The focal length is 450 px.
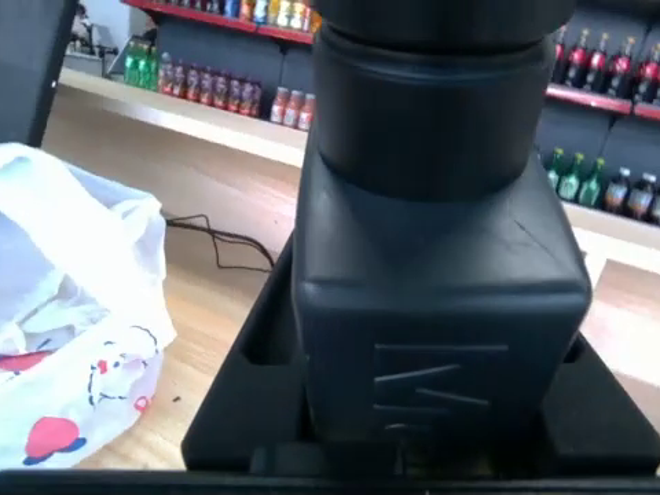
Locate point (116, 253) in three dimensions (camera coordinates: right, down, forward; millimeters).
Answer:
(-173, 5, 379)

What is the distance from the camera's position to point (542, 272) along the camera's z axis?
0.177 ft

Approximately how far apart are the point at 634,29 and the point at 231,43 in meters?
1.814

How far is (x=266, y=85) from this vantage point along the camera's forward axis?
2.332 m

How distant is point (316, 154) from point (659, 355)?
1.917 feet

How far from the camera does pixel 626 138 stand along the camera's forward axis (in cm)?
168.6

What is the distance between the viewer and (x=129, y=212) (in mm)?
412

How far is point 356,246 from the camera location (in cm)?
5.8

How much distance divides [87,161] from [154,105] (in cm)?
25.2

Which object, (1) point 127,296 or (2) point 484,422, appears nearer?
(2) point 484,422

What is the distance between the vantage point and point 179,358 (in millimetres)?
420

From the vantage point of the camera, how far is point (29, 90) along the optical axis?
1.579 feet

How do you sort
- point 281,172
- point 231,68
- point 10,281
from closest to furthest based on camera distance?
point 10,281 → point 281,172 → point 231,68

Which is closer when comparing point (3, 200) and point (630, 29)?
point (3, 200)

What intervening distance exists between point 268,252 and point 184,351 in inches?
10.35

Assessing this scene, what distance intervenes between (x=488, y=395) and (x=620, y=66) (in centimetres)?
185.7

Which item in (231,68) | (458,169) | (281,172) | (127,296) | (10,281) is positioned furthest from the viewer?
(231,68)

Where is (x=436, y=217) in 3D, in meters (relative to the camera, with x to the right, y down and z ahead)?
(0.015, -0.004, 0.060)

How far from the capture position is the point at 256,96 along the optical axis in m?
2.270

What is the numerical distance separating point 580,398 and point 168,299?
1.592 ft

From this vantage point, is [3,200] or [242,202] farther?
[242,202]

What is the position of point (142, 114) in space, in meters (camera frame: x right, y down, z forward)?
(-0.246, -0.175, 0.608)

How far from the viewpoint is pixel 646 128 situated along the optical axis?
1.644 m
